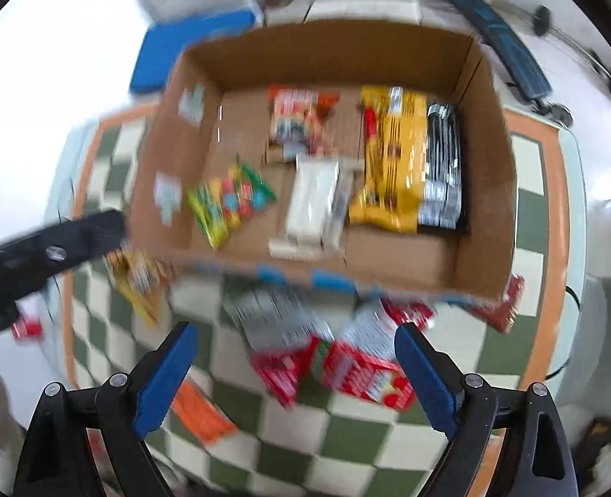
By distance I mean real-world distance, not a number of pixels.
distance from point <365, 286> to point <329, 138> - 0.192m
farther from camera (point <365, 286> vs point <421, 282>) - point <421, 282>
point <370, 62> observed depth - 0.228m
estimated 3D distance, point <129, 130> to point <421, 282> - 0.541m
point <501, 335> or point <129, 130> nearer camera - point <501, 335>
